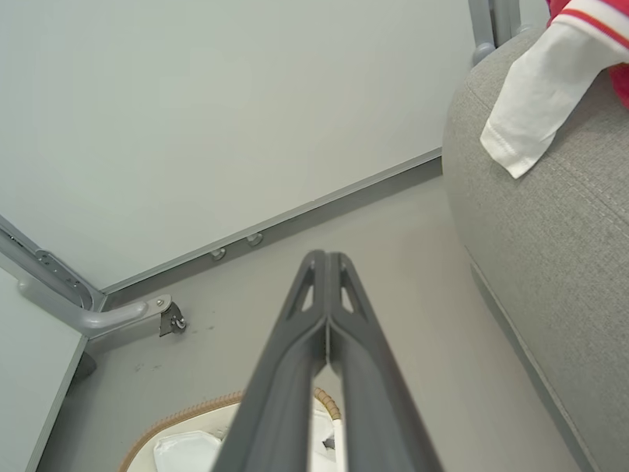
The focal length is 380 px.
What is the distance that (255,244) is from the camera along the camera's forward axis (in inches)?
36.77

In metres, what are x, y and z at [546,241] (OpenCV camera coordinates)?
(0.167, 0.004, 0.272)

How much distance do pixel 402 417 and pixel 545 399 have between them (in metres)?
0.510

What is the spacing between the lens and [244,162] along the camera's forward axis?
0.750 m

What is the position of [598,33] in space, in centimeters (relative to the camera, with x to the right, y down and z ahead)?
(15.9, -11.4, 20.7)

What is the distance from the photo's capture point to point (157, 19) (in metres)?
0.581

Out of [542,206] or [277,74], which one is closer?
[542,206]

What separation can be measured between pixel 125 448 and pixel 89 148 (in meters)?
0.551

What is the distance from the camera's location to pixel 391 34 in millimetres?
626

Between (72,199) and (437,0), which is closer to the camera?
(437,0)

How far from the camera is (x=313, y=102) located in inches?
27.00

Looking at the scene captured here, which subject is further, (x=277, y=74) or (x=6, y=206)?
(x=6, y=206)

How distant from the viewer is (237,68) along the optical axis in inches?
25.13

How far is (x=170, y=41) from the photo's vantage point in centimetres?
60.3

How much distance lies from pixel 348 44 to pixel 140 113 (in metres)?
0.382

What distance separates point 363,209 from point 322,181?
0.125m

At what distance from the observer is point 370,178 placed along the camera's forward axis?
2.620 ft

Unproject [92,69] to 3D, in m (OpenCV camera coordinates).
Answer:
(-0.367, -0.275, 0.617)

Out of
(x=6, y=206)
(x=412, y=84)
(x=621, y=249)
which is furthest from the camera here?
(x=6, y=206)

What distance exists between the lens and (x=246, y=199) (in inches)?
31.70

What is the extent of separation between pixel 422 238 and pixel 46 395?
760 millimetres

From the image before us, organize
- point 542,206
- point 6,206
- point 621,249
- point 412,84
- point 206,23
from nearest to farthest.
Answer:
point 621,249 → point 542,206 → point 206,23 → point 412,84 → point 6,206

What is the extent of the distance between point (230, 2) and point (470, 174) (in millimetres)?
457
